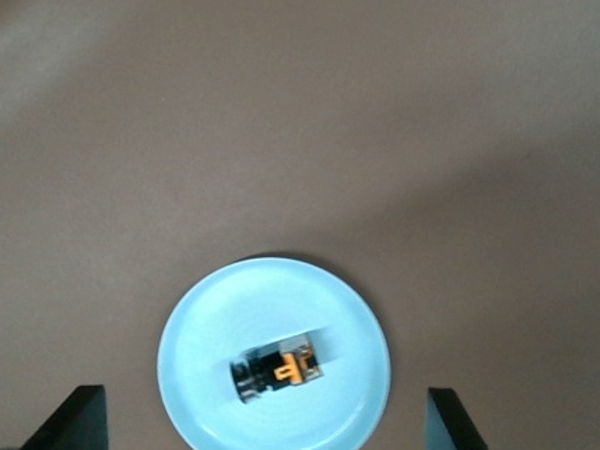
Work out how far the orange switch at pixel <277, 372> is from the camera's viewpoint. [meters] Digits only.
0.42

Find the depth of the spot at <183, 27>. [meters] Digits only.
0.43

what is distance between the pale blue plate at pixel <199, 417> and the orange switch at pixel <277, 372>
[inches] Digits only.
4

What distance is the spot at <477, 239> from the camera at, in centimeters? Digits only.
43

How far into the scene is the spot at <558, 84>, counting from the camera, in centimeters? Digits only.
42

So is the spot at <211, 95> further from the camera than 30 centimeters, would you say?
Yes.

